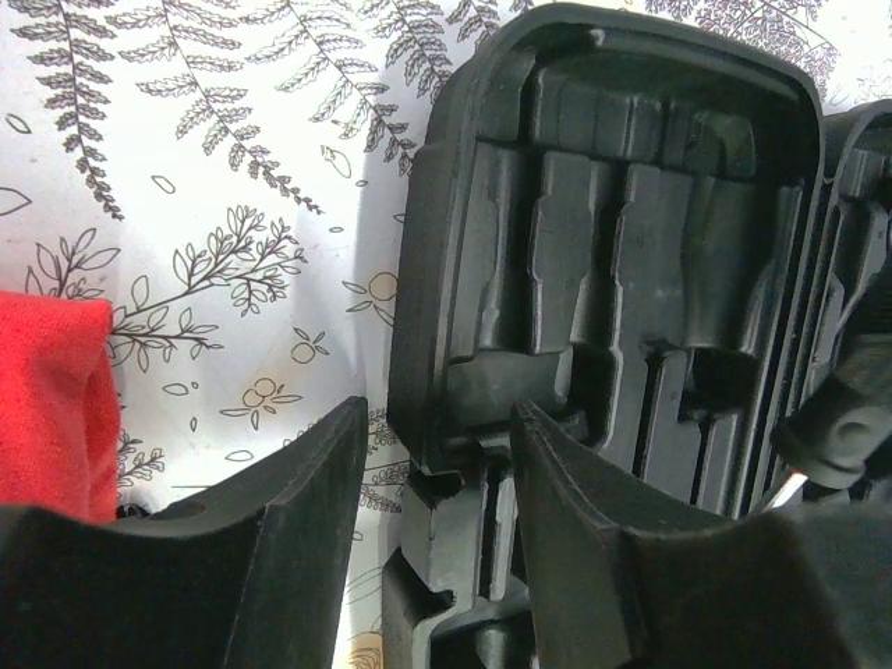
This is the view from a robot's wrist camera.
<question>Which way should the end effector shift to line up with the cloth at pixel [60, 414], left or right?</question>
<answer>left</answer>
